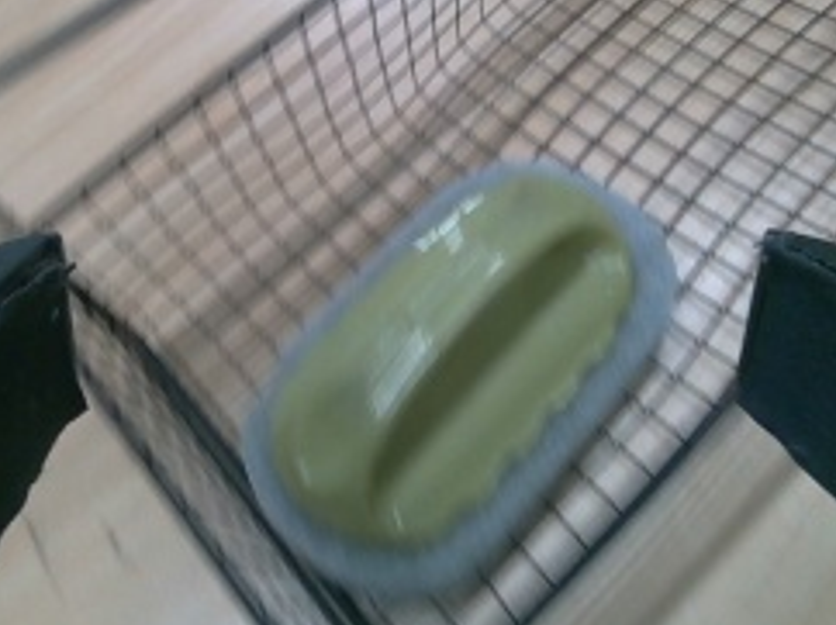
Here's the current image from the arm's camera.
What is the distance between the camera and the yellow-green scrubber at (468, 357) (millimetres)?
187 millimetres

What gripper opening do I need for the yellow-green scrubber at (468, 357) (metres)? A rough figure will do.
0.08 metres

